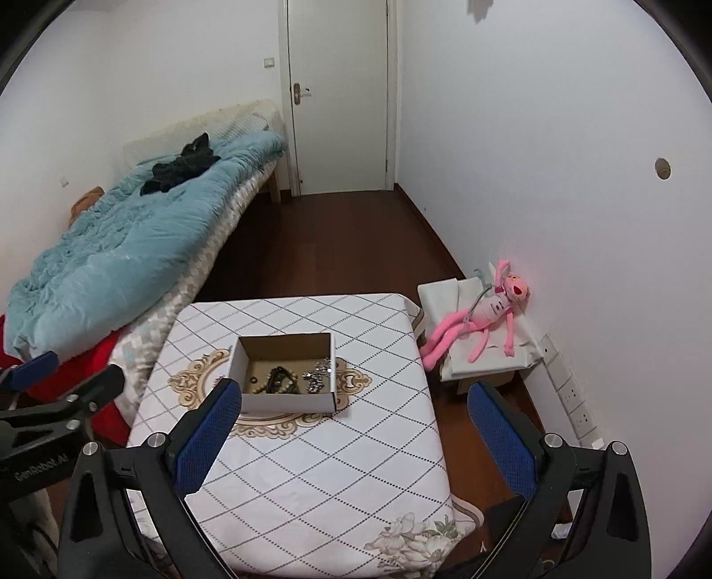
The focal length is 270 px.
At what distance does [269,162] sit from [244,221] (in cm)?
54.1

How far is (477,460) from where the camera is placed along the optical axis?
711mm

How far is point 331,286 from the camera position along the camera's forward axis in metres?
1.39

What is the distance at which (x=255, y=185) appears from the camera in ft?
4.57

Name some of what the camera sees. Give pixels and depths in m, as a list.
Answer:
- open white cardboard box (287, 401): 0.395 m
- pink plush toy (481, 316): 0.867 m
- patterned cloth (312, 468): 0.357 m

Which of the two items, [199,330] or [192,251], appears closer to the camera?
[199,330]

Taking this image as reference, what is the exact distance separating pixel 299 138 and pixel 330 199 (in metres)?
0.61

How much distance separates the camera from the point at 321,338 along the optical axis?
0.47 metres

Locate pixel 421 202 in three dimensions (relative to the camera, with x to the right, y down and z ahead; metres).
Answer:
(0.474, -0.706, 1.805)

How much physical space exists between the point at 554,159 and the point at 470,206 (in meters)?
0.58

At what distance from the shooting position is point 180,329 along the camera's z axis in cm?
56.6

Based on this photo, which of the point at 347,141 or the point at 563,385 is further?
the point at 347,141

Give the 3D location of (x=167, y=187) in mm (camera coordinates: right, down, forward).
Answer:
(-1070, -662, 1205)

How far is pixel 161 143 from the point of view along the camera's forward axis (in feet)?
5.28

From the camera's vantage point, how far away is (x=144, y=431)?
366mm

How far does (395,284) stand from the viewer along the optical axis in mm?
1389

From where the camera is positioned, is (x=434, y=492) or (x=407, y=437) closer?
(x=434, y=492)

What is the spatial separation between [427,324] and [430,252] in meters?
0.81
